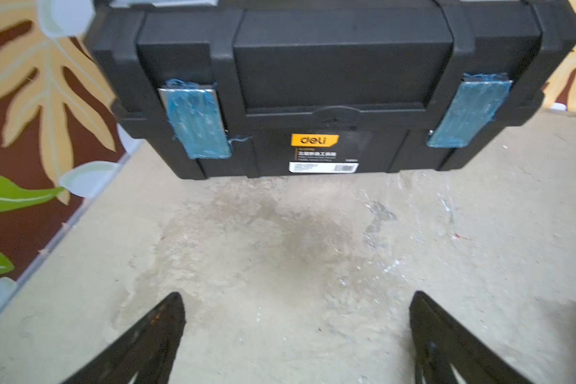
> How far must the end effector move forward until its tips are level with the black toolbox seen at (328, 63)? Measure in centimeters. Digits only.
13.6
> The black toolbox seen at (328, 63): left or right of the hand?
right
